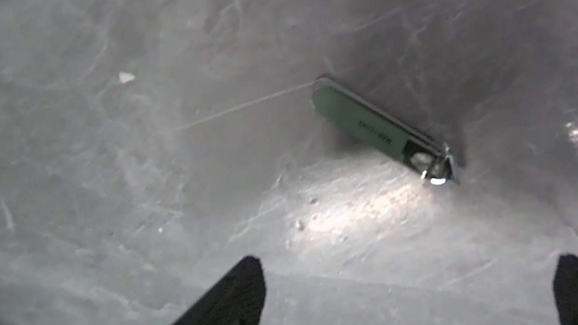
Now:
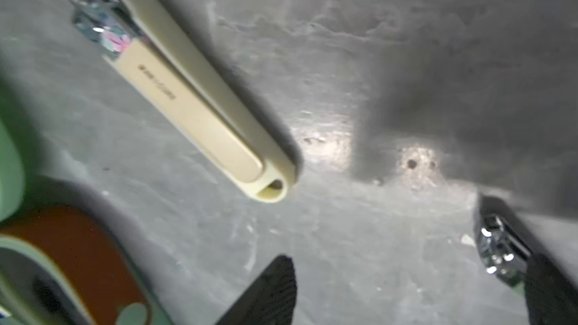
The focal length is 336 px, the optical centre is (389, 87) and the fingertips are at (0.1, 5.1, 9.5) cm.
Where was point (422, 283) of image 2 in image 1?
[126, 145]
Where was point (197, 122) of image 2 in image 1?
out of view
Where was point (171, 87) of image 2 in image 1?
out of view
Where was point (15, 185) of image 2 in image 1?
out of view
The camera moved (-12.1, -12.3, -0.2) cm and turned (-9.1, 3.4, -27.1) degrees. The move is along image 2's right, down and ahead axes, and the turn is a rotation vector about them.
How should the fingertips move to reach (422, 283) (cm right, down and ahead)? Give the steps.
In image 1: (126, 145)
Lens distortion: small
With the camera's turn undone = (126, 145) rotated by (9.1, -3.4, 27.1) degrees = (104, -44)
Disparity in y = -44 - 283 = -327 px
Pixels from centre = -44 - 87 = -131 px
Depth = (focal length × move down - pixels from centre × move ahead) / disparity = (336 × (-12.3) - (-131) × (-0.2)) / (-327) = (-4132.8 - 26.2) / (-327) = -4159 / (-327) = 12.7 cm
Right of the camera ≈ 1.3 cm
Down from the camera ≈ 6.9 cm
Offset = (right, down, depth) - fingertips = (1.3, 6.9, 12.7) - (0.1, 5.1, 9.5) = (1.2, 1.8, 3.2) cm
If I closed now, would that point be between the fingertips? no
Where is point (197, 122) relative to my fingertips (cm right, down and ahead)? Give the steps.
In image 1: out of view, so can't triangulate
Estimated depth ≈ 11.2 cm
Right of the camera = (x - centre x) × depth / focal length = (197 - 389) × 11.2 / 336 = -6.4 cm
Down from the camera = (y - centre y) × depth / focal length = (122 - 87) × 11.2 / 336 = 1.2 cm
Offset = (right, down, depth) - fingertips = (-6.4, 1.2, 11.2) - (0.1, 5.1, 9.5) = (-6.5, -3.9, 1.7) cm
If I closed now, would that point be between the fingertips? no
